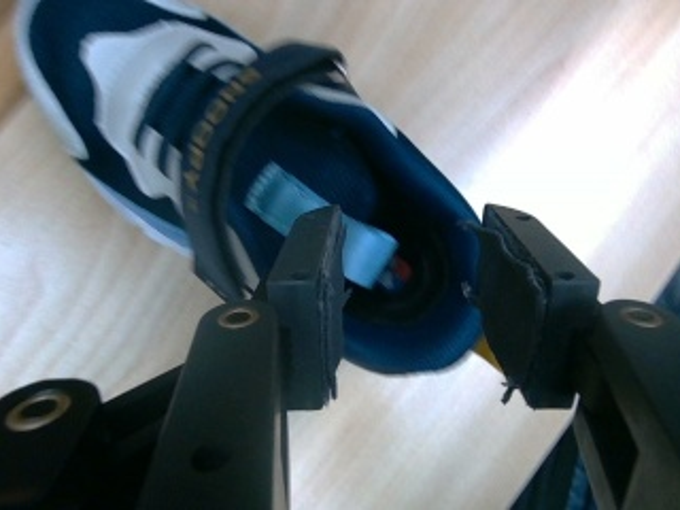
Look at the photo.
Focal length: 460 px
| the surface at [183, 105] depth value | 0.168 metres |
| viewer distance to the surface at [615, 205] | 0.233 metres |
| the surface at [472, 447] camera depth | 0.230 metres |
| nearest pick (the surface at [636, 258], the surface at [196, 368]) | the surface at [196, 368] |
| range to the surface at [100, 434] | 0.064 metres |
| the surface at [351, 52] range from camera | 0.225 metres |
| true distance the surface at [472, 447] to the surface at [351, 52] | 0.207 metres |
